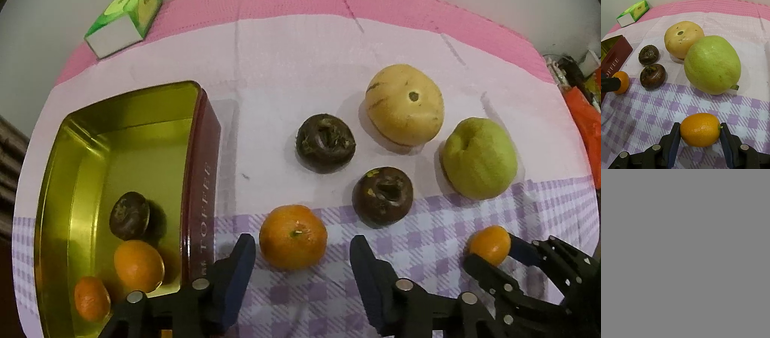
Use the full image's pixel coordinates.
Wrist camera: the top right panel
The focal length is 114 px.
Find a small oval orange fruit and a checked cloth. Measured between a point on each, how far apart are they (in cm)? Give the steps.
Small oval orange fruit: pixel (700, 132), depth ≈ 9.9 cm
Checked cloth: pixel (764, 122), depth ≈ 12.1 cm
Gap across the image ≈ 8.0 cm
Depth gap = 12.1 - 9.9 = 2.2 cm
Straight-line distance = √(gap across the image² + depth gap²) = √(8.0² + 2.2²) = 8.3 cm
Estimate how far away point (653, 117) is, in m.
0.145
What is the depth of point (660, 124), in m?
0.139
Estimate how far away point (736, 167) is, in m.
0.063
